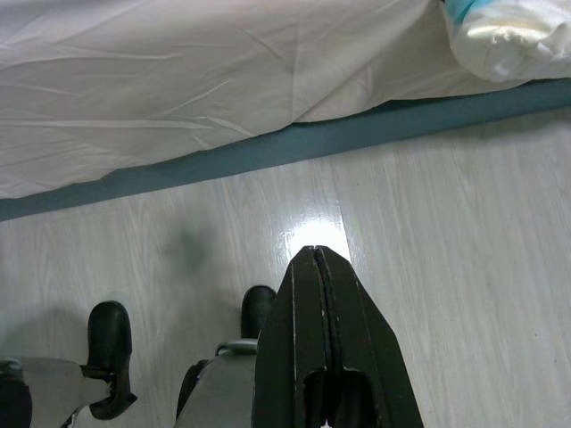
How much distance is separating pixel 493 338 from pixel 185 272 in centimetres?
56.9

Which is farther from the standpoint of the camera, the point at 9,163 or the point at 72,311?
the point at 72,311

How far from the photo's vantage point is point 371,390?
0.211 ft

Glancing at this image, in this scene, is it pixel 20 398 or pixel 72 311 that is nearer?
pixel 20 398

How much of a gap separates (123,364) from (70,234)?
24.6cm

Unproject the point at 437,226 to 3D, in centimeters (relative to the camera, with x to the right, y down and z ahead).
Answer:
(27.3, 2.7, 67.3)

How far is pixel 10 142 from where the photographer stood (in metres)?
0.347

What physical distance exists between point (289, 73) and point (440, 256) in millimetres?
477

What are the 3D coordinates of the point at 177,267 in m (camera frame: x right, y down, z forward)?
(-0.199, 0.099, 0.640)

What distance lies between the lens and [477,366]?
65.1 cm

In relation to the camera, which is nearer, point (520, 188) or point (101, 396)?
point (101, 396)

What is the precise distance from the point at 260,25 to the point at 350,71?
0.389ft

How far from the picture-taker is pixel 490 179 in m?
0.694

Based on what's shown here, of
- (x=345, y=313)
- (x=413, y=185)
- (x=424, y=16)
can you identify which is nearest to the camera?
(x=345, y=313)

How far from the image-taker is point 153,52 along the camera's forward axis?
10.84 inches

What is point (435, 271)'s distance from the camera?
0.664m

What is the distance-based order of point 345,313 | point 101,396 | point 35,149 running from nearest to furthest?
point 345,313 → point 35,149 → point 101,396

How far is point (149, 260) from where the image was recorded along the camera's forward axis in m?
0.640

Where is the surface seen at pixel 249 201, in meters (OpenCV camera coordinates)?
(-0.074, -0.018, 0.655)

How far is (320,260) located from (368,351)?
29mm

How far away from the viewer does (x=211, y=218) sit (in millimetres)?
651

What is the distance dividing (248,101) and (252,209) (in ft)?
0.992

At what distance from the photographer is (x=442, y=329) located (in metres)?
0.652
